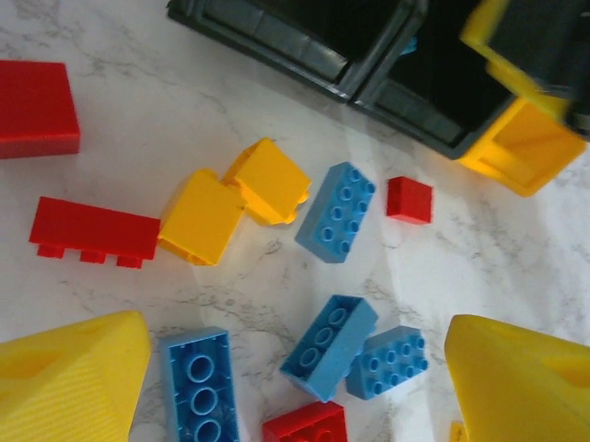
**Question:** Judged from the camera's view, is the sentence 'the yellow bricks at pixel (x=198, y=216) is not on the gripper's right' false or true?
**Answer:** True.

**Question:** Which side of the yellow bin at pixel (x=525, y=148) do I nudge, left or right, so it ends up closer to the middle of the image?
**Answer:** Right.

